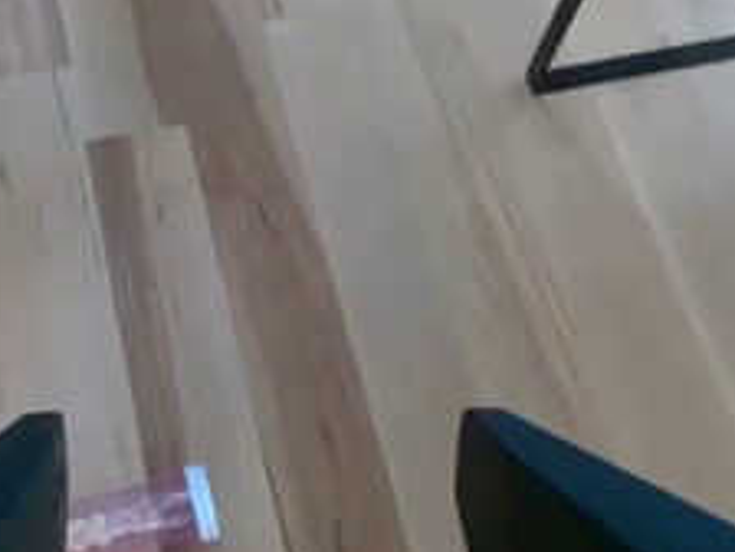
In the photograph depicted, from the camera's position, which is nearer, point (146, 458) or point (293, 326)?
point (146, 458)

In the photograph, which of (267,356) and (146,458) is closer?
(146,458)

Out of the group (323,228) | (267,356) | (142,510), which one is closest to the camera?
(142,510)

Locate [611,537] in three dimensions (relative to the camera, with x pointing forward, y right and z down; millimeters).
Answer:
(80, 17, 19)

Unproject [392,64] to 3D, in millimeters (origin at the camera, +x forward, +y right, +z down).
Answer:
(484, 9, -94)

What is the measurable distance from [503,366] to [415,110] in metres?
0.121

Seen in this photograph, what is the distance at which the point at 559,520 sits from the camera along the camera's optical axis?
0.286 ft

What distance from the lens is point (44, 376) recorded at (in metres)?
0.397

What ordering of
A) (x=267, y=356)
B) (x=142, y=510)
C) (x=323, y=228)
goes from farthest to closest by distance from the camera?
(x=323, y=228) → (x=267, y=356) → (x=142, y=510)

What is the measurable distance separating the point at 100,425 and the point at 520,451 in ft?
1.048

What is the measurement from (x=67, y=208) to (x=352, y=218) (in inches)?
4.67

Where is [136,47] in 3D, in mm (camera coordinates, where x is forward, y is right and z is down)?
(468, -105, -103)

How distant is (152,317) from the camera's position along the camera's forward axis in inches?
16.33

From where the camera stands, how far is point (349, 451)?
40.5 centimetres

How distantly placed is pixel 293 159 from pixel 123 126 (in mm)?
75

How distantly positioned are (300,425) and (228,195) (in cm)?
10.3

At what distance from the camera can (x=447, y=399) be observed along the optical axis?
420 mm

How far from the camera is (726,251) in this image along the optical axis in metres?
0.468

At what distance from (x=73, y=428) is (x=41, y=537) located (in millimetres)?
316

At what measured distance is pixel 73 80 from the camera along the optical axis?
456mm

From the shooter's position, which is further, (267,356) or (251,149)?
(251,149)

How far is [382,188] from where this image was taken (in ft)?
1.493

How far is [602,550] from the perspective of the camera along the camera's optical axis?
0.267 feet
